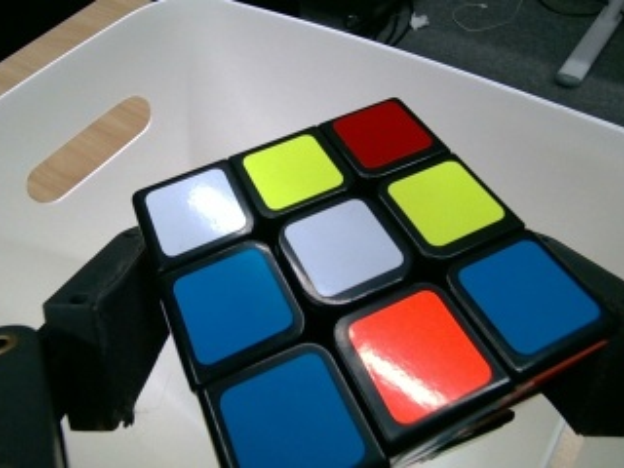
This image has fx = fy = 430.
Of the two, the scrambled puzzle cube at (359, 293) and the white bin at (28, 117), the farther is the white bin.
The spot at (194, 264) sits 8cm from the camera.
Judging by eye, the spot at (525, 119) is 16cm from the camera.
Between the spot at (519, 149) and the spot at (285, 178), the one that comes first in depth is the spot at (285, 178).
Taking depth into account, the white bin at (28, 117) and the scrambled puzzle cube at (359, 293) are 20cm apart.
As the crow flies, the spot at (285, 178) to the spot at (461, 114) is 12cm.
For the spot at (332, 367) versus the spot at (490, 102), the deeper object is the spot at (490, 102).
